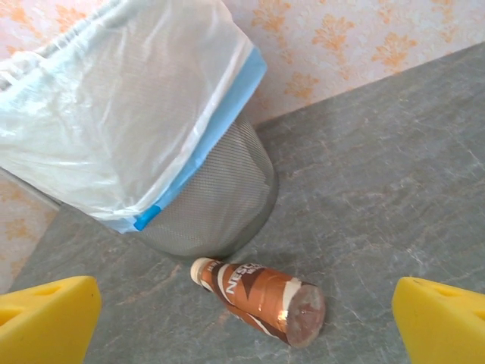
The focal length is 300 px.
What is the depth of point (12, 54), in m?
0.52
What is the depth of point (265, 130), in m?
0.53
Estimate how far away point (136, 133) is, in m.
0.23
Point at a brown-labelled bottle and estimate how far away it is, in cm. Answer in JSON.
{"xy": [261, 298], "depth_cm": 25.3}
